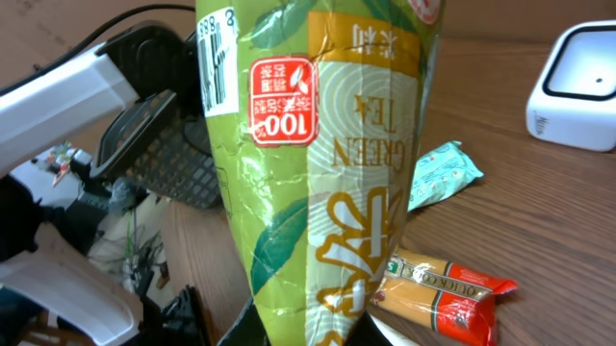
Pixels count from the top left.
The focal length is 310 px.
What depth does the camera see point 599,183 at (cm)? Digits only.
34.5
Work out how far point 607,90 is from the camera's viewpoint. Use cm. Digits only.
32.9
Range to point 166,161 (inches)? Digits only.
25.6
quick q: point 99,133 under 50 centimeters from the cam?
no
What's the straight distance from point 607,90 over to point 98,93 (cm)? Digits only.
51.8
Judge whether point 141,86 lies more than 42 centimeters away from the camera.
no
